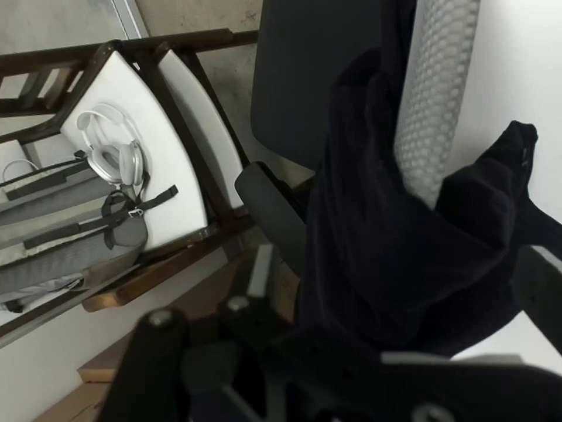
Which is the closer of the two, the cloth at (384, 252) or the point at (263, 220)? The cloth at (384, 252)
